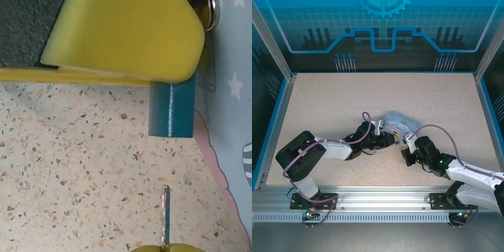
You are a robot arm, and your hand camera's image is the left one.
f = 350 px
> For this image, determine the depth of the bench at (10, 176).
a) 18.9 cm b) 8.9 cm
a
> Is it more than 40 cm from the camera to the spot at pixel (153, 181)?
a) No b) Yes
a
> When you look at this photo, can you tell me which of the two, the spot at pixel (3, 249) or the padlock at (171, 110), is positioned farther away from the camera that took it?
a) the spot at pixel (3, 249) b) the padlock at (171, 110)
a
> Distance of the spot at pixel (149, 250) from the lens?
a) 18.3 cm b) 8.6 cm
b
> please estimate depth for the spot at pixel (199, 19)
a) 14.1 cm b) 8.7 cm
b
